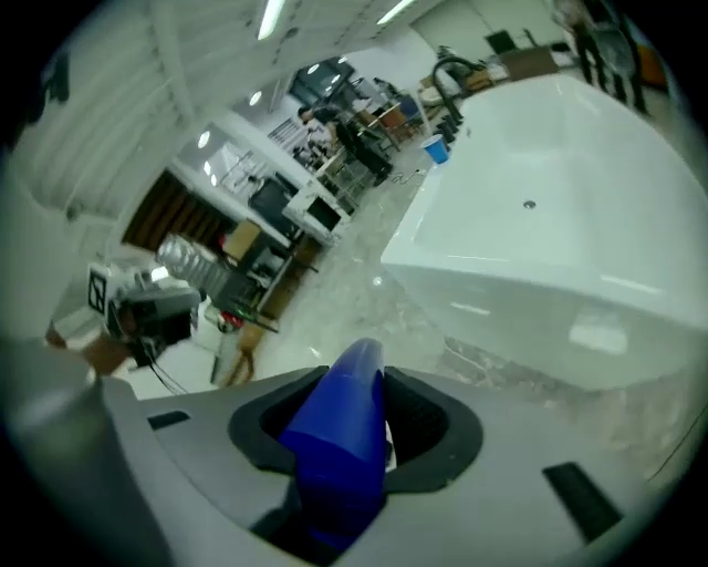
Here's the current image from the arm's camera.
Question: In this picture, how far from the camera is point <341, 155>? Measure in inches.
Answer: It's roughly 84.4 inches from the lens.

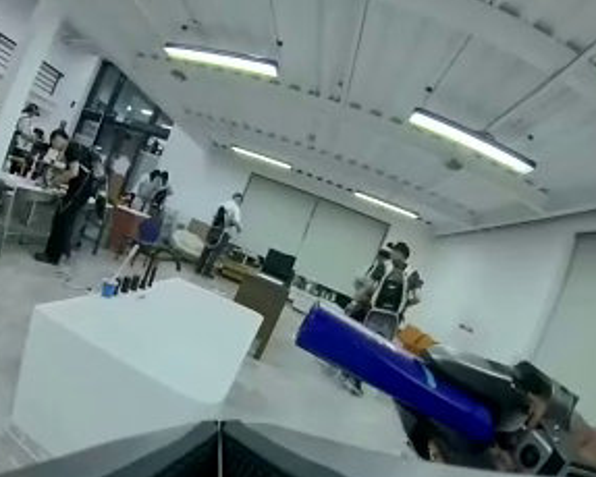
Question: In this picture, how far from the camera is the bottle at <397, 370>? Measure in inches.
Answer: It's roughly 8.7 inches from the lens.

